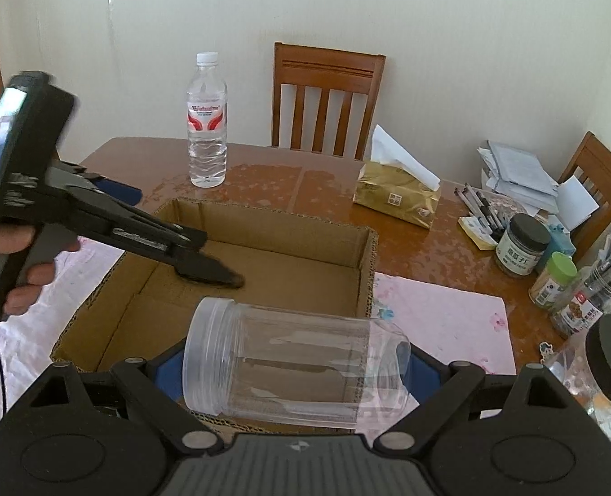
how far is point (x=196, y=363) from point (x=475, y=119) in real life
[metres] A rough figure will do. 1.33 m.
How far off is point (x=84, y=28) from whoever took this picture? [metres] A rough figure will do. 1.00 m.
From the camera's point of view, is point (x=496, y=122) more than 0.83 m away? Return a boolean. True
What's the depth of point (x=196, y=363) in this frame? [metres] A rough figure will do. 0.10 m.
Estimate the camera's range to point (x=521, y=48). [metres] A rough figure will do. 0.87 m.
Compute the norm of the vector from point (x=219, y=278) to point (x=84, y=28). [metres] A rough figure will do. 1.50 m.
